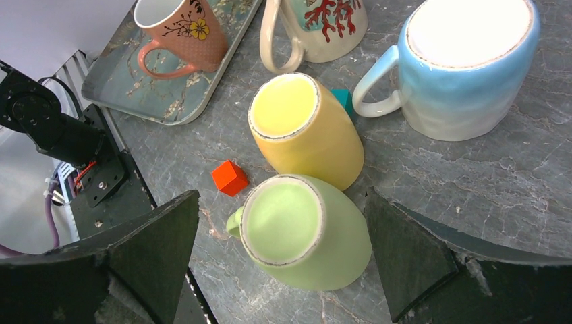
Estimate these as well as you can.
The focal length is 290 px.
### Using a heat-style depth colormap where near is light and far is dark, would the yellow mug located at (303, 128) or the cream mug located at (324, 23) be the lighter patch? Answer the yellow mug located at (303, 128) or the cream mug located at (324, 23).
The yellow mug

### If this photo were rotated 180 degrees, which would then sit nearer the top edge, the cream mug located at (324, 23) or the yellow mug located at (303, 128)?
The yellow mug

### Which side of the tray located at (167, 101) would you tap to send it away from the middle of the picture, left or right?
Right

